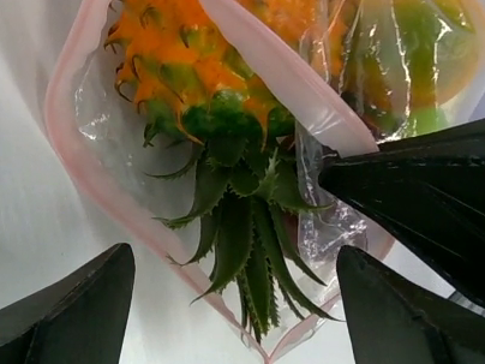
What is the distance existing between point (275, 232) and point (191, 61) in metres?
0.074

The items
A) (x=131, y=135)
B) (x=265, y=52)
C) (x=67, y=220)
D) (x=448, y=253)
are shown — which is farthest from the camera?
(x=131, y=135)

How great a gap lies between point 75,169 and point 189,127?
0.187ft

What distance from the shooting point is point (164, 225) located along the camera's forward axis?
0.717 ft

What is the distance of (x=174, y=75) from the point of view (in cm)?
17.8

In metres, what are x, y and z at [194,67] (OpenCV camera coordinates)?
(-0.017, -0.042, 0.174)

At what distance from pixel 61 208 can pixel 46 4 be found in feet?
0.286

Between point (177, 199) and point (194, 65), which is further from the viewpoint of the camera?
point (177, 199)

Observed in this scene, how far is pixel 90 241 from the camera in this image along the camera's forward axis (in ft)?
0.677

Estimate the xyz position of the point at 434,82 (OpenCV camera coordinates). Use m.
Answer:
(0.085, -0.044, 0.207)

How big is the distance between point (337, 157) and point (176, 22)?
0.264ft

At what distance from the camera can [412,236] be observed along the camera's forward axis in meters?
0.181

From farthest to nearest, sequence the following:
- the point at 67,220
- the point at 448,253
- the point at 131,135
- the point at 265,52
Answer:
the point at 131,135 > the point at 67,220 > the point at 448,253 > the point at 265,52

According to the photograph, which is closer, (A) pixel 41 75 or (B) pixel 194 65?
(B) pixel 194 65

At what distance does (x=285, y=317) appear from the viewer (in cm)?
19.9

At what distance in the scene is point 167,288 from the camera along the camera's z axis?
0.776 ft

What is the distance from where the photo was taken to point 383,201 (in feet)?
0.595

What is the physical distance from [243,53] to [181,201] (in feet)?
0.361

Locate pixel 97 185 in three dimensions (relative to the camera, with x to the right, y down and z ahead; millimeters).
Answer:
(-65, 2, 210)

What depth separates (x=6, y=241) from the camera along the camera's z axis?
179mm

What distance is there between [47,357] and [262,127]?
117mm

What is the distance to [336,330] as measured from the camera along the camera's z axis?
36.0cm

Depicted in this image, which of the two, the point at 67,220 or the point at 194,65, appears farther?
the point at 67,220
